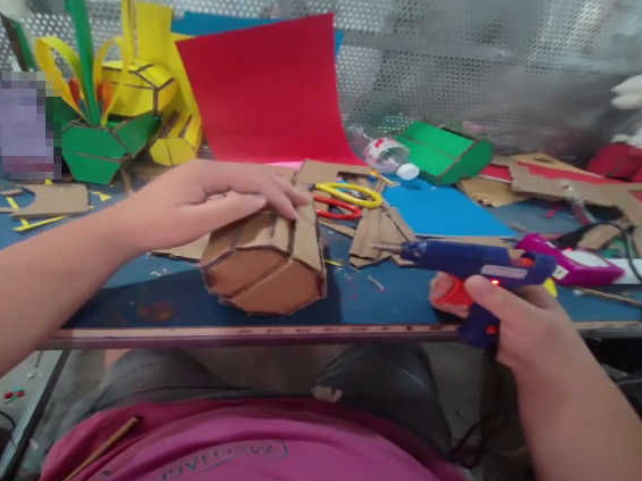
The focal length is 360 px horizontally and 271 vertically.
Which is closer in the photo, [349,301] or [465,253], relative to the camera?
[465,253]

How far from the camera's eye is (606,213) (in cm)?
67.3

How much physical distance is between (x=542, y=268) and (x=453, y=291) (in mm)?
60

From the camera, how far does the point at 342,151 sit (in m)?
0.701

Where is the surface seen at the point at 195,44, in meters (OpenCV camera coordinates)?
(-0.200, -0.408, 0.578)

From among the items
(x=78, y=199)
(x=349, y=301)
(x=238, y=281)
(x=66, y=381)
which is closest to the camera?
(x=238, y=281)

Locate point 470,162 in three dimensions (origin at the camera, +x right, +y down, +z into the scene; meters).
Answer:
(0.242, -0.170, 0.671)

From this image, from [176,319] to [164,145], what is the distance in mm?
403

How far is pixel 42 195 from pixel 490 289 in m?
0.503

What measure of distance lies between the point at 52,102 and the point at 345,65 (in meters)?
0.492

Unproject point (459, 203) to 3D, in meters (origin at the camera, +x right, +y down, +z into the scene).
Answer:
(0.212, -0.075, 0.625)

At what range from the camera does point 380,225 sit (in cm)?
48.7

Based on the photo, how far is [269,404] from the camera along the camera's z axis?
15.92 inches

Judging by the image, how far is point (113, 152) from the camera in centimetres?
47.0

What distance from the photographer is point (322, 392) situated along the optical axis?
43.1 cm

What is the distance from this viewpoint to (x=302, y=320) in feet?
1.046

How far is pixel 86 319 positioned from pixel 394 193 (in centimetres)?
49.4

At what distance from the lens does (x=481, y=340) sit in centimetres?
30.9

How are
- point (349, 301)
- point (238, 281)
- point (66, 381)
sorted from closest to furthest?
point (238, 281) < point (349, 301) < point (66, 381)

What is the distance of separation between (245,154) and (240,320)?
47.4 cm

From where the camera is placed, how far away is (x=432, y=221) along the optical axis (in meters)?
0.537

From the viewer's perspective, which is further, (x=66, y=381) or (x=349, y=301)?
(x=66, y=381)
